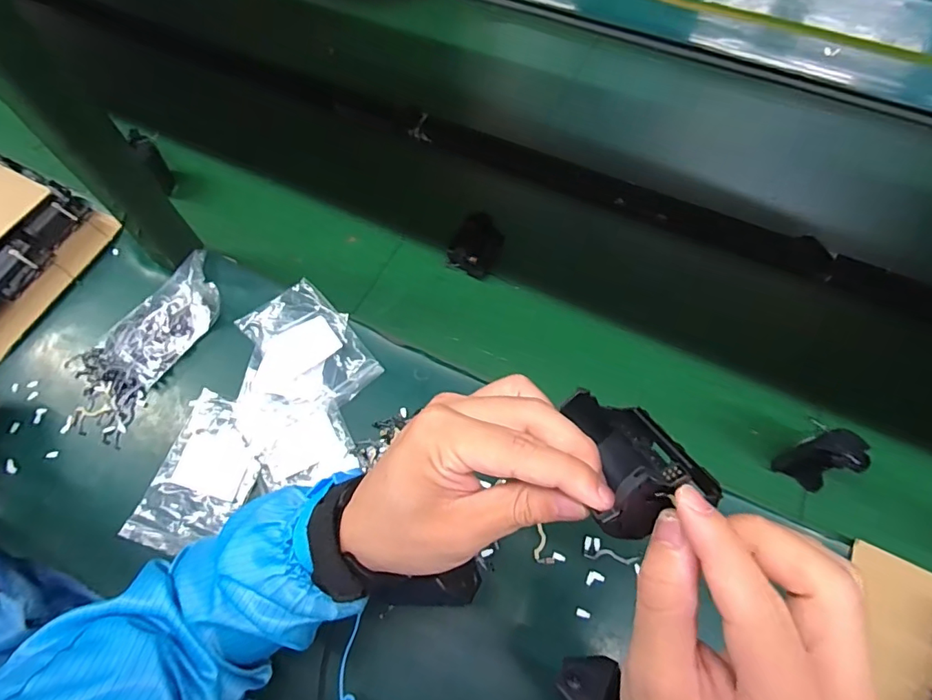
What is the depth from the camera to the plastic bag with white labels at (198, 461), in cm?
49.4
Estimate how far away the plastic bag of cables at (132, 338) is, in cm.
54.8
